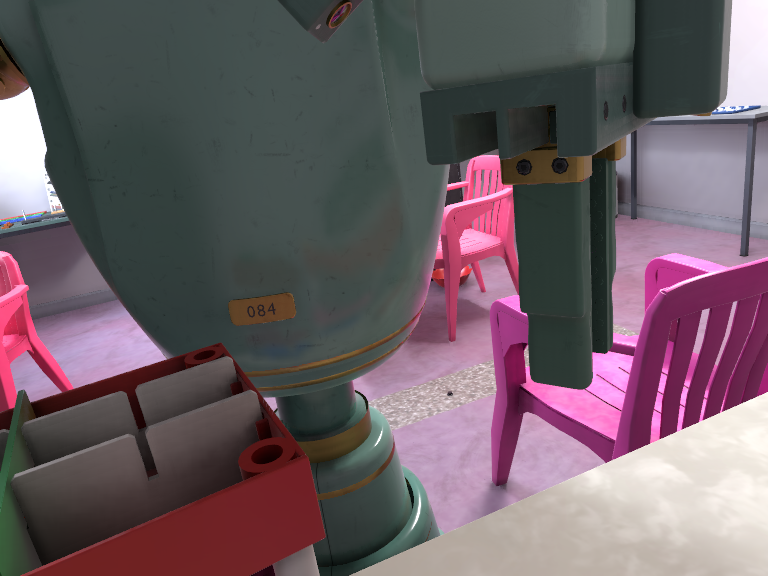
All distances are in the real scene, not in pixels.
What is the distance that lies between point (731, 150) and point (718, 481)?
369.3 centimetres

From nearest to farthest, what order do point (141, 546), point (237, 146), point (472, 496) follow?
point (141, 546) < point (237, 146) < point (472, 496)

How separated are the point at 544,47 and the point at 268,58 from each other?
380 mm

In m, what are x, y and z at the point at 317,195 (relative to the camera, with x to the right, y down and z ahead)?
(-0.058, -0.081, 0.494)

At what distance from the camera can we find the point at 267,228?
492 mm

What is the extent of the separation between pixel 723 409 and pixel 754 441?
2.199 ft

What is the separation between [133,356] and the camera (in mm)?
3165

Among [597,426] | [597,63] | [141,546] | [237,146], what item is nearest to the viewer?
[597,63]

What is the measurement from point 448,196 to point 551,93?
3475mm

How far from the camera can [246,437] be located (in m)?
0.260

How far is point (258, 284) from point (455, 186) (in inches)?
106.07

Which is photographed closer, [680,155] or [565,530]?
[565,530]

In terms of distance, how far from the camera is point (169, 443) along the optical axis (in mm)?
244

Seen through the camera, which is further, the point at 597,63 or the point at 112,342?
the point at 112,342

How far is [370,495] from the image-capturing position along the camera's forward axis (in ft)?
2.188

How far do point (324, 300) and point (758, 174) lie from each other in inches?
150.42

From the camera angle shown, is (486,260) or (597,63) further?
(486,260)

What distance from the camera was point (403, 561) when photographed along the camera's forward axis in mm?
524

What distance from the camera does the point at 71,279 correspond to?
4.175 metres

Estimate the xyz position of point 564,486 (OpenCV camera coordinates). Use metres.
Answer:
(0.188, 0.207, 0.588)

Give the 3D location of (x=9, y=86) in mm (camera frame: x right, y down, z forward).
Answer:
(-355, -191, 535)

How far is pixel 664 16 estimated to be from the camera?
0.492 ft

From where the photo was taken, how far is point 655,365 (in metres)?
1.048
